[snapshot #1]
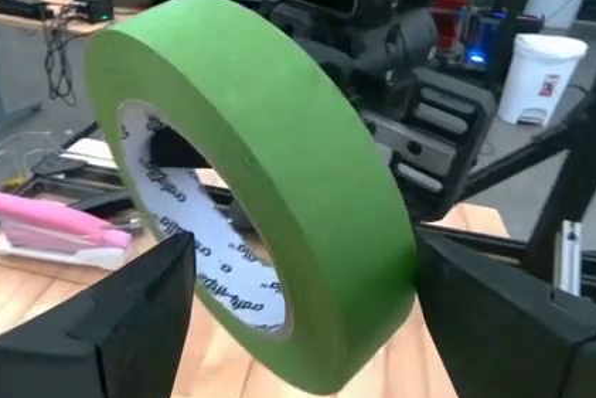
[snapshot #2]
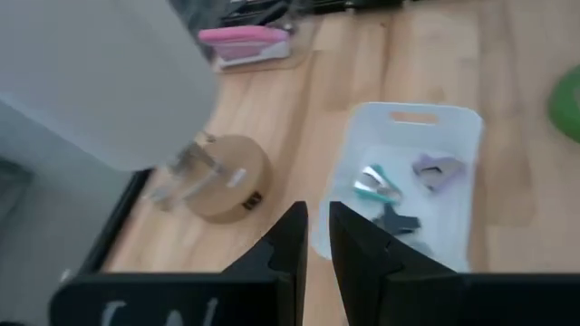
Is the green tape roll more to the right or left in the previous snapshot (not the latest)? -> left
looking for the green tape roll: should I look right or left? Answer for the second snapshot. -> right
